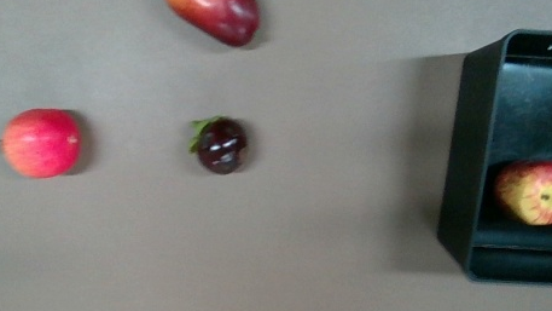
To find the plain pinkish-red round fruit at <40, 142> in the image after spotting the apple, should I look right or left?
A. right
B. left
B.
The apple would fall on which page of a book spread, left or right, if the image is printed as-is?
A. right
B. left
A.
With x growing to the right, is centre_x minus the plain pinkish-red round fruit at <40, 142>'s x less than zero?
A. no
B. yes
A.
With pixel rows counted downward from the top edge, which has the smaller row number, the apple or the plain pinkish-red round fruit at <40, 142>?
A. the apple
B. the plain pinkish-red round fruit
B.
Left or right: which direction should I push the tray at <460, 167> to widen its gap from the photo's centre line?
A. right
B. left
A.
